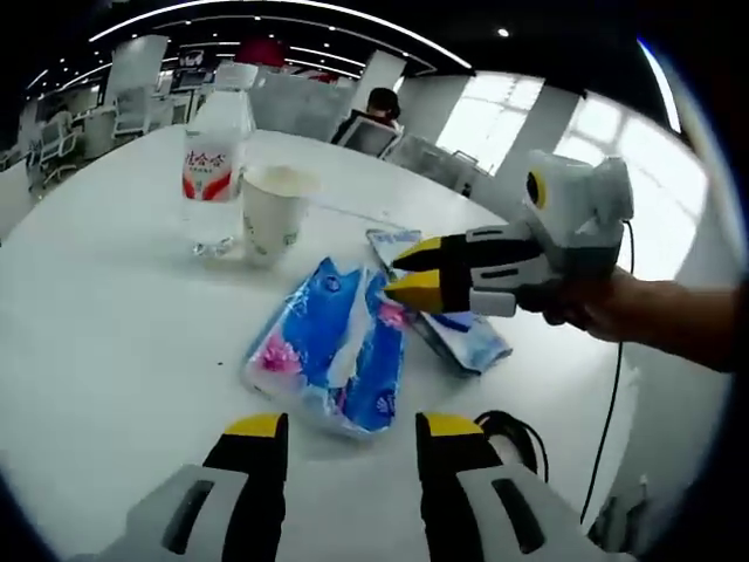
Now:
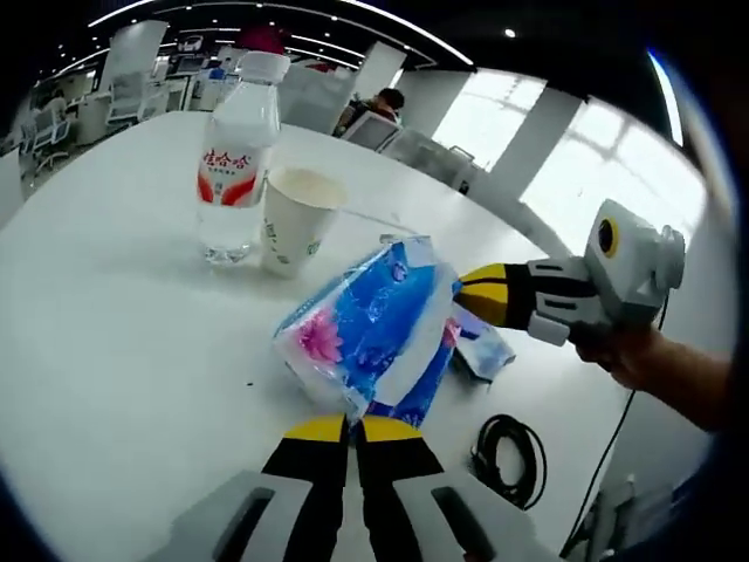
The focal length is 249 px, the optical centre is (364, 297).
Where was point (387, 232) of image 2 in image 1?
[375, 227]
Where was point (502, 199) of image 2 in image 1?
[506, 201]
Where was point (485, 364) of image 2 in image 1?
[475, 357]
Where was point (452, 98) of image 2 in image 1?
[453, 103]
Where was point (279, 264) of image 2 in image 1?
[258, 255]
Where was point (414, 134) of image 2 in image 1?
[415, 139]
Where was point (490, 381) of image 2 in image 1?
[479, 373]
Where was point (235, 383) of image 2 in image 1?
[206, 363]
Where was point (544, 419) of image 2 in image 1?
[542, 415]
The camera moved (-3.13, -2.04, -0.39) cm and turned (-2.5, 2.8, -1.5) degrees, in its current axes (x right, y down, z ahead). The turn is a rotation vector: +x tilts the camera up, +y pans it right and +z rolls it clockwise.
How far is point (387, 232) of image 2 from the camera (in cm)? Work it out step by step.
Match in image 1: (375, 227)
Lens distortion: small
Without the rotation = (375, 227) rotated by (2.5, -2.8, 1.5) degrees = (365, 215)
Disparity in x = 365 - 387 = -22 px
Pixels from centre = 365 - 364 = 1 px
Depth = (focal length · move right - pixels from centre · move ahead) / disparity = (249 · (-3.13) - 1 · (-0.39)) / (-22) = (-779.37 - (-0.39)) / (-22) = -778.98 / (-22) = 35.4 cm
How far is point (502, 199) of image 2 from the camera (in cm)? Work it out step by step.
Match in image 1: (506, 201)
Lens distortion: too large to triangulate
Depth ≈ 235.5 cm
